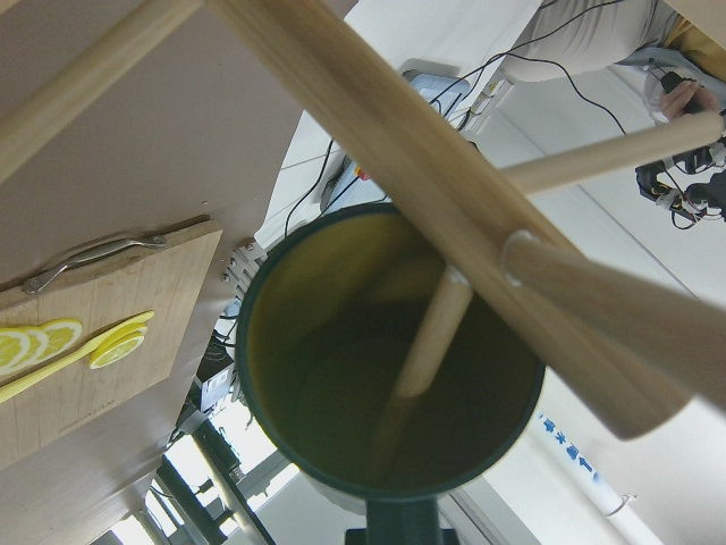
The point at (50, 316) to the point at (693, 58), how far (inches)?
54.5

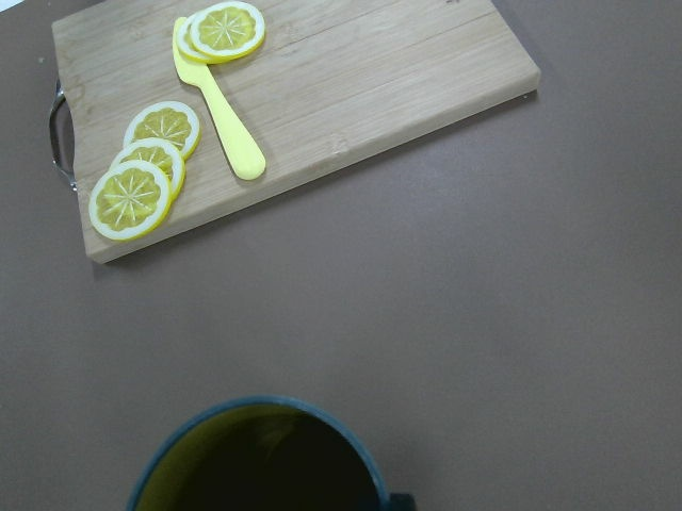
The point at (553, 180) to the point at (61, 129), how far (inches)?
14.7

